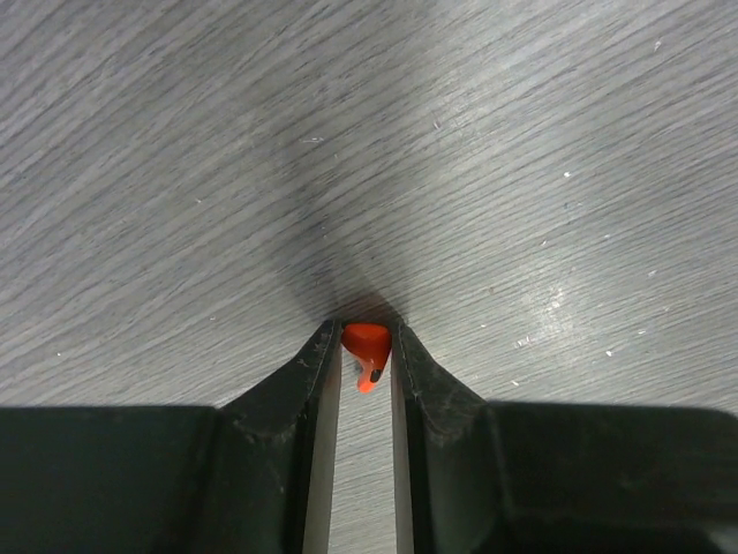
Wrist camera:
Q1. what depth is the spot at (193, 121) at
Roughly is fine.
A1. Around 0.10 m

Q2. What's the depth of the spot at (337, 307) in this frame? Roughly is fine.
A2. Around 0.14 m

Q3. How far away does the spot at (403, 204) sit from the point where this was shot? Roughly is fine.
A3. Around 0.12 m

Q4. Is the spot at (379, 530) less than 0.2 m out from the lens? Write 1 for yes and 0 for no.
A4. 0

